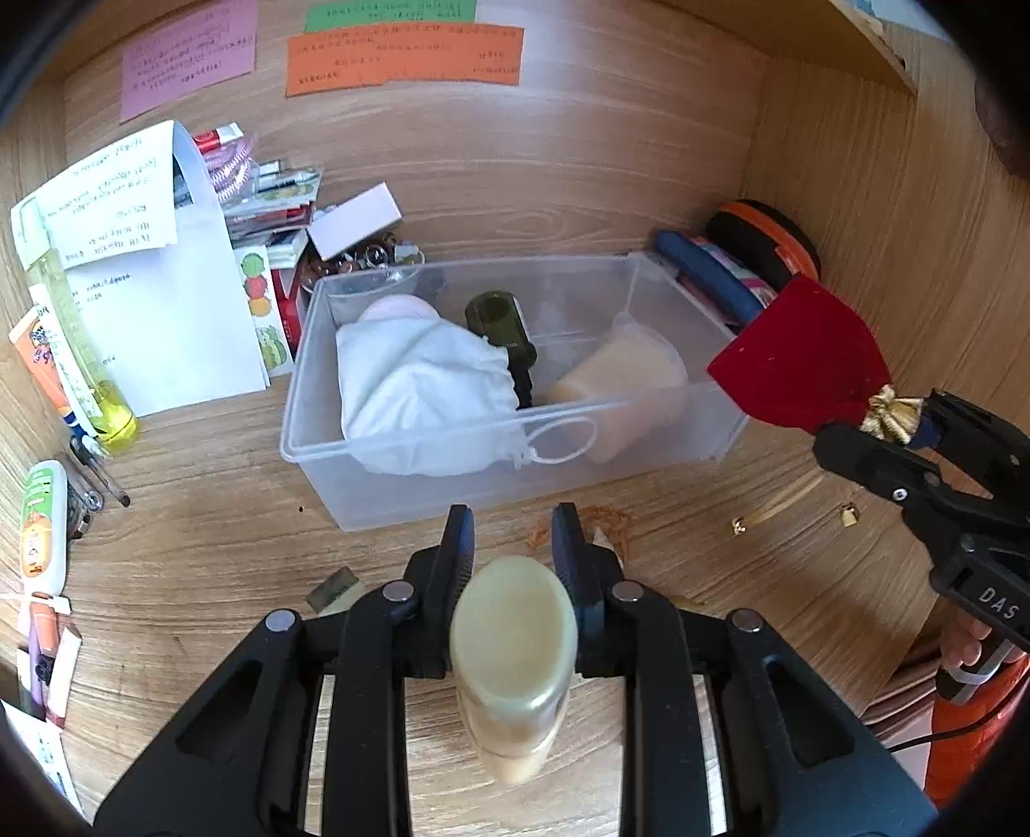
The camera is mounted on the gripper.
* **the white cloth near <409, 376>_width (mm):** 92
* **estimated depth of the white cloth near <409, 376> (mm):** 187
